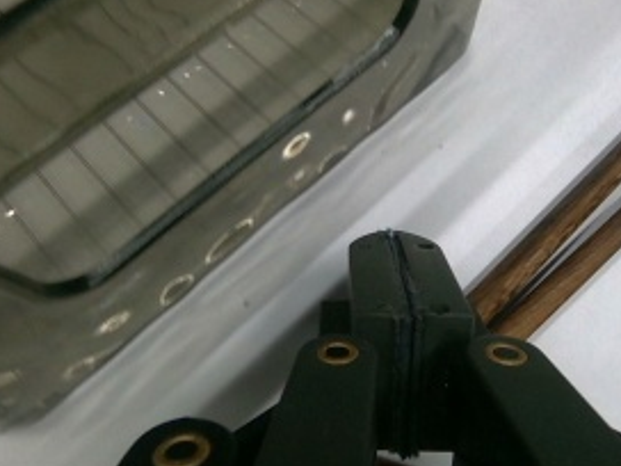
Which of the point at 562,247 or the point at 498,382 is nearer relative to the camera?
the point at 498,382

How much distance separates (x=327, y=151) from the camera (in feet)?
0.385

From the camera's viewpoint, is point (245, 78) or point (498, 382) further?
point (245, 78)

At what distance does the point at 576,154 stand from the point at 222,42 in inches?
3.99

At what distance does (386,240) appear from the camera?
0.095 meters

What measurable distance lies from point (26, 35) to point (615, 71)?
0.550 feet

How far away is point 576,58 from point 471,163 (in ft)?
0.151

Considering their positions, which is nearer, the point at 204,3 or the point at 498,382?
the point at 498,382

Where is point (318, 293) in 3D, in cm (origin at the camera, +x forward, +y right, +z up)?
(11.6, 0.2, -1.4)

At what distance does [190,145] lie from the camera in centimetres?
13.2

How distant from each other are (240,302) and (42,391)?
4.4cm

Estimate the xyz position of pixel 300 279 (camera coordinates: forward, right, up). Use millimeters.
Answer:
(118, -2, -11)

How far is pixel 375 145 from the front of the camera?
0.423ft

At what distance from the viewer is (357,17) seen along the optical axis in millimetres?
142

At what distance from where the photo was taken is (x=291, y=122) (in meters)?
0.097

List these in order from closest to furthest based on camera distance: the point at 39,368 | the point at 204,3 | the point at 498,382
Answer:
the point at 498,382, the point at 39,368, the point at 204,3

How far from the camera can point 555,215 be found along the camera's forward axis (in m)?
0.117

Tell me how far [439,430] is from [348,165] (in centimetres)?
7.1

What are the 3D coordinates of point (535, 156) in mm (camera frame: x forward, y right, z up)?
(124, 58, 20)

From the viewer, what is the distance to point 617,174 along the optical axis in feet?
0.392

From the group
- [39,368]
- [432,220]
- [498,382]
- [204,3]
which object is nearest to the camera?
[498,382]

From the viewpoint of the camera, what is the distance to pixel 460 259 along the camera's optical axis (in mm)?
116
